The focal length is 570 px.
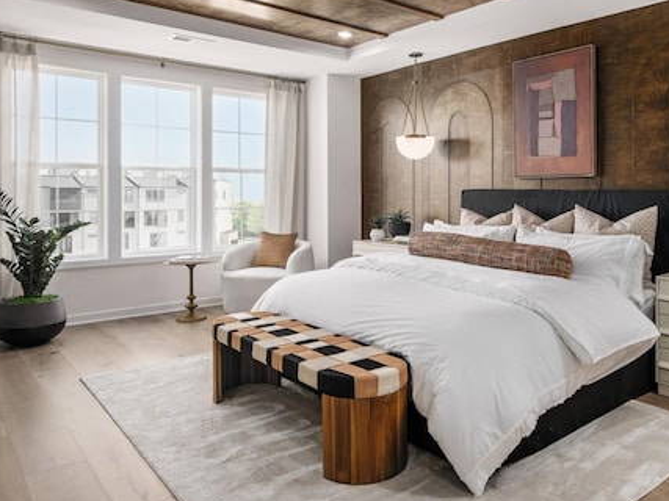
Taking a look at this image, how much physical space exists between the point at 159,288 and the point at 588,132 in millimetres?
4211

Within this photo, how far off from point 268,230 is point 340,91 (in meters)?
1.69

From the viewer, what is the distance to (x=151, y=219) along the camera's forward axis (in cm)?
593

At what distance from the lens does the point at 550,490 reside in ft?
7.25

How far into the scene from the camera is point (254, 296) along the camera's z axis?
536 centimetres

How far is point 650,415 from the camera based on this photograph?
2.89 meters

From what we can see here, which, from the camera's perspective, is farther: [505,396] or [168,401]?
[168,401]

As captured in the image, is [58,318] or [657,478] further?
[58,318]

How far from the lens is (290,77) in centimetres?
632

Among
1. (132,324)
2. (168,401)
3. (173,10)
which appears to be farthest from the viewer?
(132,324)

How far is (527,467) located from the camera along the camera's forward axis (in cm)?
241

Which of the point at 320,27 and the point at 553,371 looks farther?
the point at 320,27

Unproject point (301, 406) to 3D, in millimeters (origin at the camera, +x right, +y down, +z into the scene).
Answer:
(-172, 856, 3220)

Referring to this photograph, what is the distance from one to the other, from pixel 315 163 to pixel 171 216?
159 cm

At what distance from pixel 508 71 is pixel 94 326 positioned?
4228 mm

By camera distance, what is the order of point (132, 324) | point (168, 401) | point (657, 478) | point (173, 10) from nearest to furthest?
point (657, 478)
point (168, 401)
point (173, 10)
point (132, 324)

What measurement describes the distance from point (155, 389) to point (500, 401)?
2221mm

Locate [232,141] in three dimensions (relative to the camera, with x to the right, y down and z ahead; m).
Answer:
(-1.07, -1.17, 6.29)

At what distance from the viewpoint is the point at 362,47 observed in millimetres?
5258

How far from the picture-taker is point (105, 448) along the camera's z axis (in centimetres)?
285

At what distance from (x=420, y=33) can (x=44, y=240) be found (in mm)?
3341

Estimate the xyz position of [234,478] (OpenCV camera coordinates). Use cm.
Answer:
(-41, 94, 246)

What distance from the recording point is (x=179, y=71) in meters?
5.83
